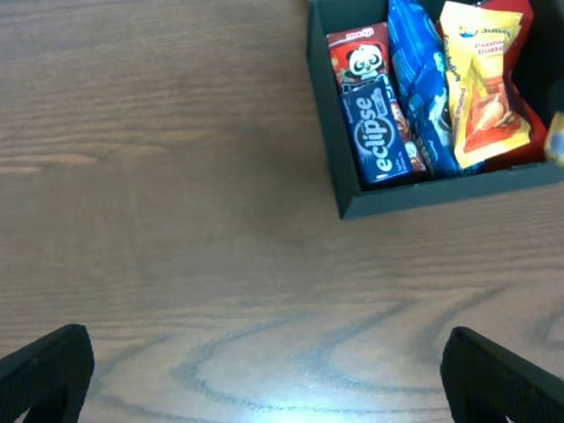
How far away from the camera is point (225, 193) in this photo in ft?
1.213

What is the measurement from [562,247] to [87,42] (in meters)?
0.523

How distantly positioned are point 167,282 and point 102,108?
200mm

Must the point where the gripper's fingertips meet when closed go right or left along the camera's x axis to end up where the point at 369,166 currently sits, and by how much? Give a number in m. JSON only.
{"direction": "right", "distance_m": 0.073}

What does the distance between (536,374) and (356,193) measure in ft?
0.720

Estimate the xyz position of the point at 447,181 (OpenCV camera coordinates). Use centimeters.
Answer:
(11.9, -2.2, 28.1)

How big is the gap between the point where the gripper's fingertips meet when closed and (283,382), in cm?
25.8

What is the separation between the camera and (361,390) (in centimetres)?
32.4

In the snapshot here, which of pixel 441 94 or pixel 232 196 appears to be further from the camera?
pixel 232 196

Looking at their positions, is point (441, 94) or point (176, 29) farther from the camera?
point (176, 29)

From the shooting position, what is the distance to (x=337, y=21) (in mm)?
350

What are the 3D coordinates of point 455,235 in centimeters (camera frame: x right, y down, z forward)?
(15.7, 2.2, 35.3)

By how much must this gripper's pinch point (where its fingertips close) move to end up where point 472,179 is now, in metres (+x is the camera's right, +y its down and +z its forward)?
(0.146, -0.058, 0.192)

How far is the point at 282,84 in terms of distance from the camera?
39.7 centimetres

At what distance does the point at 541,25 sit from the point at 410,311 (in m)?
0.274

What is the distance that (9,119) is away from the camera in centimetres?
39.7

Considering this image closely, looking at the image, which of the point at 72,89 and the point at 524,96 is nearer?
the point at 524,96

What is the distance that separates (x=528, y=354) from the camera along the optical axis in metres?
0.327

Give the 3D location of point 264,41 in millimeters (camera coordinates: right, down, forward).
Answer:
(-19, -183, 410)

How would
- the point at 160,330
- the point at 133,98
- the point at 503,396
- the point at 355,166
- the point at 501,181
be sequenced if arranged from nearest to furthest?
the point at 503,396 < the point at 355,166 < the point at 501,181 < the point at 160,330 < the point at 133,98

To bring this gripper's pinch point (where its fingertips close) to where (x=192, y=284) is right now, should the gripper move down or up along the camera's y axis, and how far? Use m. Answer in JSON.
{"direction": "down", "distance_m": 0.034}

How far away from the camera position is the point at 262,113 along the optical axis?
15.33 inches

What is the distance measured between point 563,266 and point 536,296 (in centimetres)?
3.8

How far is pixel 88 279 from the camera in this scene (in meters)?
0.353

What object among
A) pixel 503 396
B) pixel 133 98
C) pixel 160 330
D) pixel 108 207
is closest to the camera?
pixel 503 396

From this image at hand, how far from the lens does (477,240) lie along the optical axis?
352 millimetres

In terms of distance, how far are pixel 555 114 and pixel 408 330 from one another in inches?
7.84
